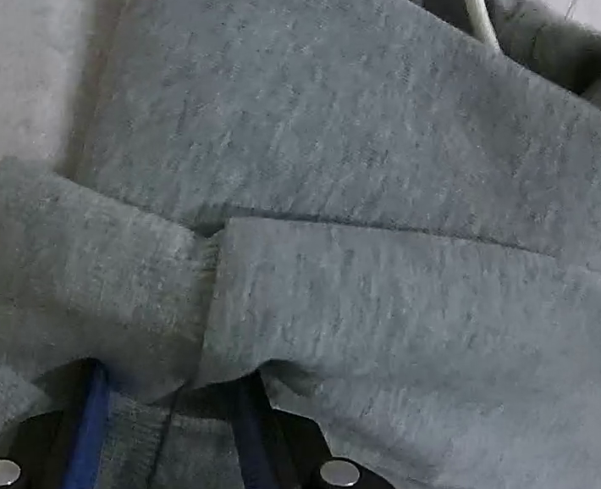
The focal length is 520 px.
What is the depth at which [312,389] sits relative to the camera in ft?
0.356

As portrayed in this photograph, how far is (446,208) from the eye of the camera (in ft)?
0.387

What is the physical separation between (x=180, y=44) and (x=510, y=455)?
0.138m

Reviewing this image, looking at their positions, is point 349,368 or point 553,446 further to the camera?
point 553,446

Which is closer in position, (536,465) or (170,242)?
(170,242)

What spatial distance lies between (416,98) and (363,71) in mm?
14

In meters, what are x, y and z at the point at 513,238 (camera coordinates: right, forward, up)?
(0.053, 0.121, 0.001)

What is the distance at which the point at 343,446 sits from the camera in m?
0.115

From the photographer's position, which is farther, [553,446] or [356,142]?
[553,446]

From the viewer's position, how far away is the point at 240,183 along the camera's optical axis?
10.6 cm

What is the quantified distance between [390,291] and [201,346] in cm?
4.0

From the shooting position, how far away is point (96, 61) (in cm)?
10.2

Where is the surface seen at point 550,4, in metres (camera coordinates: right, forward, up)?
(0.098, 0.162, 0.085)

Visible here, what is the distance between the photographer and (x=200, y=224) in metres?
0.104

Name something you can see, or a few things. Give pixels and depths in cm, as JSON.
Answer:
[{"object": "grey sweatshirt", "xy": [335, 139], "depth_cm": 11.1}]

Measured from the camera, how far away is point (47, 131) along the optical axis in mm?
97

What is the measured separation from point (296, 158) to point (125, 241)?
40mm

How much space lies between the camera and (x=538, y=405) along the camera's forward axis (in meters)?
0.132
